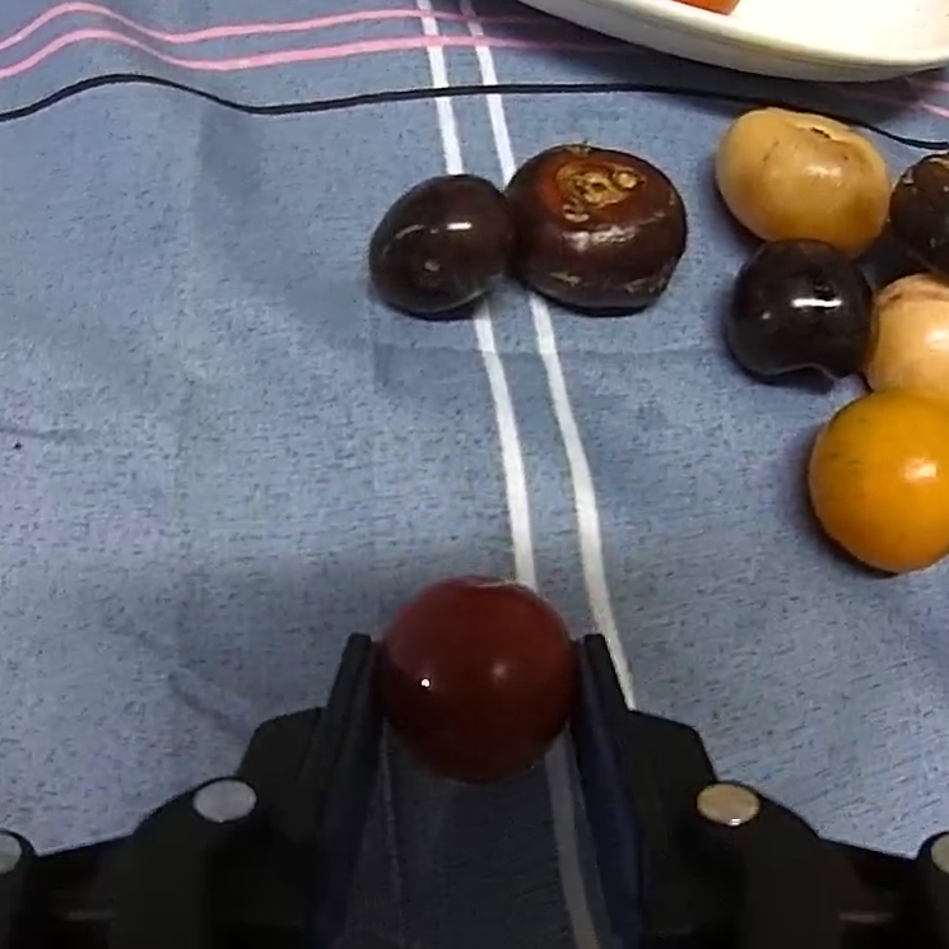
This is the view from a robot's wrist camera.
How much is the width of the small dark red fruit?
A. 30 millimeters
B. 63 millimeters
A
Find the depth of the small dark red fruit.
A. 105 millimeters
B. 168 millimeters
A
